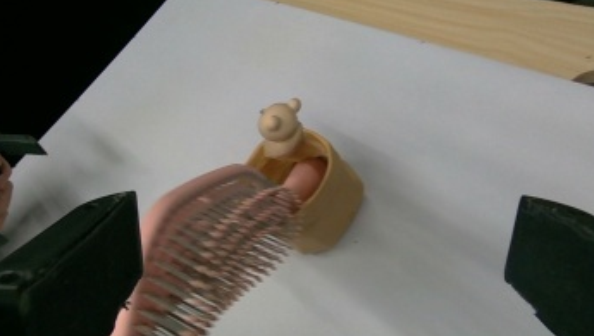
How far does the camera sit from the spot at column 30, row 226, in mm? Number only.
441
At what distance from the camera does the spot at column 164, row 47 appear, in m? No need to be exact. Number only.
0.51
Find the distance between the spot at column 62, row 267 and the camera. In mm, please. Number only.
60
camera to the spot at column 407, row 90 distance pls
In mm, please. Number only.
345
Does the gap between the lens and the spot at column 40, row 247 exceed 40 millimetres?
yes
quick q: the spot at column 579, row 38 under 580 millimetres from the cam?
yes
